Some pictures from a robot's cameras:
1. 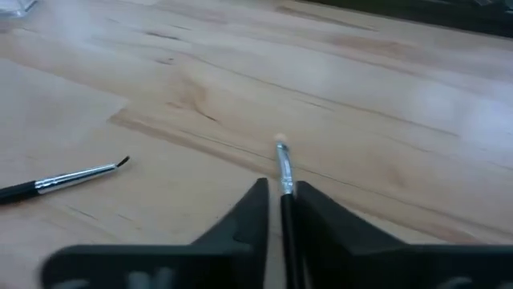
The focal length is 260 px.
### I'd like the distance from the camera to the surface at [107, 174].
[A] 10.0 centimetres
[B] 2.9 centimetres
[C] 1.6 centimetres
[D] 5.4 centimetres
A

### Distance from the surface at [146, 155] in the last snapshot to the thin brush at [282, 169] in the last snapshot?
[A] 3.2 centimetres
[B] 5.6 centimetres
B

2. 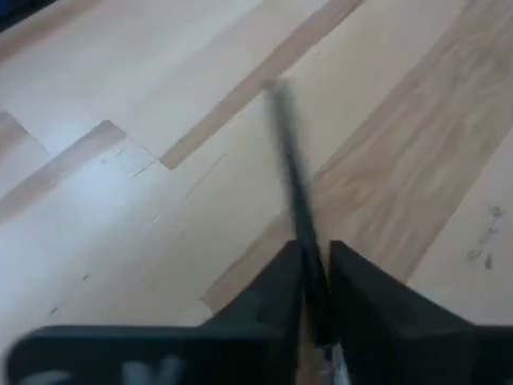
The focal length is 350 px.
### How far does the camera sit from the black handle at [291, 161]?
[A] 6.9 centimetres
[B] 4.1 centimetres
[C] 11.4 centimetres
C

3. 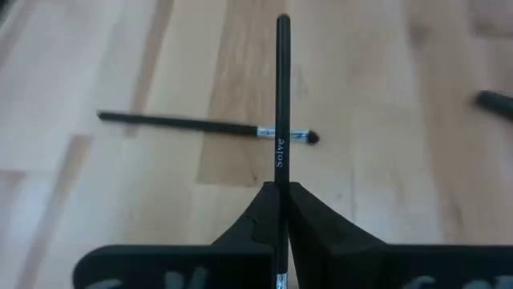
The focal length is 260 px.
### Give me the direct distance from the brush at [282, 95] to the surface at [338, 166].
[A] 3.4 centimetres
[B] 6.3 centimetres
B

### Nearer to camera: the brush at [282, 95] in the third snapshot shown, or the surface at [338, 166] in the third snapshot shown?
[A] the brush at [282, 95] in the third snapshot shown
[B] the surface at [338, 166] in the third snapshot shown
A

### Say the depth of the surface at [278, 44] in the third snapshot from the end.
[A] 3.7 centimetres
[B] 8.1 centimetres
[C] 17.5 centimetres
C

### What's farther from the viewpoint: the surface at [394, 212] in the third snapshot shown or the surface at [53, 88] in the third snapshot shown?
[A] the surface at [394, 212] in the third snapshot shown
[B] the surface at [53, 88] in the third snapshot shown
B

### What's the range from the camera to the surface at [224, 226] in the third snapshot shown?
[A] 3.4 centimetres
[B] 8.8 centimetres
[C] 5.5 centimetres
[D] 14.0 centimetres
D

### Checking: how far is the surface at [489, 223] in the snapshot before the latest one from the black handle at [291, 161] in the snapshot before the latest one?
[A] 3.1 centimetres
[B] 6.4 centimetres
B

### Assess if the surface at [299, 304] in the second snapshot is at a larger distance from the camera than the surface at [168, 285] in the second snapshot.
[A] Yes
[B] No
B

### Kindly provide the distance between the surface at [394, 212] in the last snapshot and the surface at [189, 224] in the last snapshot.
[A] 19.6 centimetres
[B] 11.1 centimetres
B

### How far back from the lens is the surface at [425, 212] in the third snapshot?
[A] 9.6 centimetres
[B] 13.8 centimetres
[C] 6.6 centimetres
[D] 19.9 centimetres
B

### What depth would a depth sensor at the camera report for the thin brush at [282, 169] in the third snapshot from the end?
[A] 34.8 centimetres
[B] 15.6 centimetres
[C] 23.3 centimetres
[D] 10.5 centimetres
D

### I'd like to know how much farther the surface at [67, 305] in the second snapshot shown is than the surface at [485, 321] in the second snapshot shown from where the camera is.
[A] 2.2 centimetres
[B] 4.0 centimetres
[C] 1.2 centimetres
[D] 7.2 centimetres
A

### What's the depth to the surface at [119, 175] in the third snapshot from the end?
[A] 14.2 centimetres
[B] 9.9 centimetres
B

